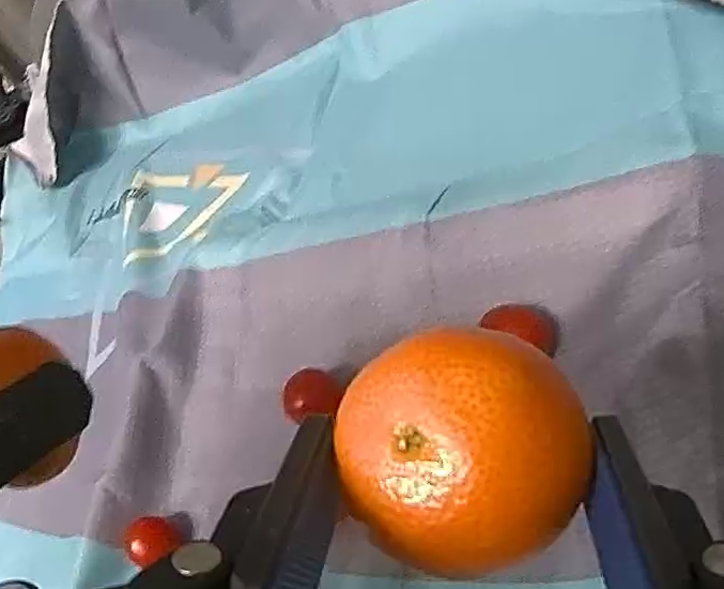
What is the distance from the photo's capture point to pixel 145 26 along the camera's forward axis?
548 millimetres

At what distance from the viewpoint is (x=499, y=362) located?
10.4 centimetres

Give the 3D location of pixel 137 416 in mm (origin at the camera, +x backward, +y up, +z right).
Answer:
(-342, -66, -124)

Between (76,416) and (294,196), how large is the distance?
0.29 meters

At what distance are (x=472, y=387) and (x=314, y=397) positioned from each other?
0.20 m

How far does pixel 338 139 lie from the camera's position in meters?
0.44

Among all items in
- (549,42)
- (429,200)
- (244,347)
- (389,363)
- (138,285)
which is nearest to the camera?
(389,363)

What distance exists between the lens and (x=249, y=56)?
0.55 m

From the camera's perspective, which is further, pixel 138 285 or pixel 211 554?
pixel 138 285

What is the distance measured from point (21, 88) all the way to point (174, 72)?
12.12 inches

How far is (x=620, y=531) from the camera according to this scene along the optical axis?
0.09 meters

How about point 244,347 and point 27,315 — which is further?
point 27,315

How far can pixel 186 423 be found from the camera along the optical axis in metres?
0.35

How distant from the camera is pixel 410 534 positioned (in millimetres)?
101

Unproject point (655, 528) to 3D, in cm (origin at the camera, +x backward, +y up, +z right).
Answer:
(-8.1, -3.3, 4.0)

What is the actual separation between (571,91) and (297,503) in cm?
32.6

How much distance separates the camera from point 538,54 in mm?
388

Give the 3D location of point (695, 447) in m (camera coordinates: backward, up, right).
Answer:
(-0.184, -0.050, 0.104)

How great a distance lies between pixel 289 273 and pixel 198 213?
16.2 cm

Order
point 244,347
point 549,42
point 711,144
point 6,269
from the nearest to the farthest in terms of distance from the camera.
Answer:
point 711,144, point 244,347, point 549,42, point 6,269

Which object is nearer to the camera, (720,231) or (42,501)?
(720,231)

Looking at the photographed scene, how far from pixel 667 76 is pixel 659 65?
0.043 ft

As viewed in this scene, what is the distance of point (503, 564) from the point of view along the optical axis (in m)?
0.10
